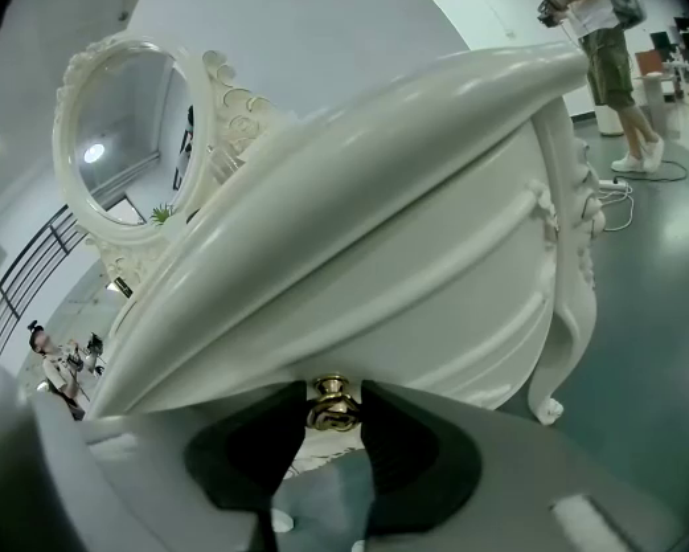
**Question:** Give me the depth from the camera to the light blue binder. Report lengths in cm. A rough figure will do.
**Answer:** I can't tell, because I don't see any light blue binder.

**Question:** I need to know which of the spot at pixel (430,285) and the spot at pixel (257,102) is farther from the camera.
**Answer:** Measured from the camera, the farther of the spot at pixel (430,285) and the spot at pixel (257,102) is the spot at pixel (257,102).

